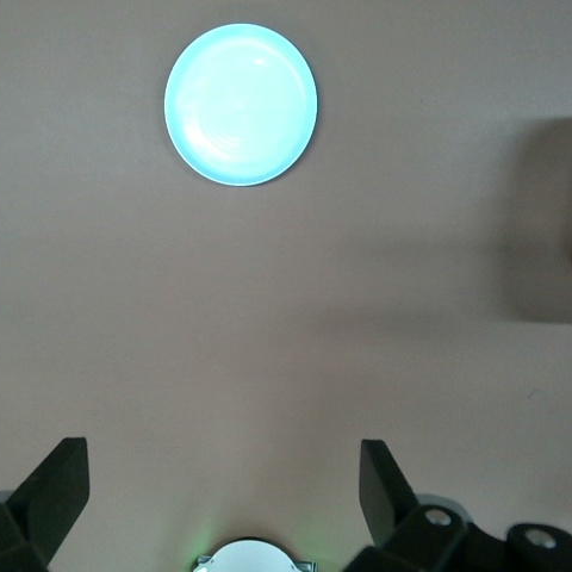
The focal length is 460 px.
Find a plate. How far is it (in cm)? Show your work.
Position in the image: (240, 94)
Edges: (240, 24), (240, 185)
Size in the image = 185 - 24 = 161 px
True size ~ 18.5 cm
Distance from the camera = focal length * true size / size in the image = 460 * 18.5 / 161 = 52.9 cm
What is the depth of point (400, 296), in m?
0.615
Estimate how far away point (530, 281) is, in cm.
60.0
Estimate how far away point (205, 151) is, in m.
0.582
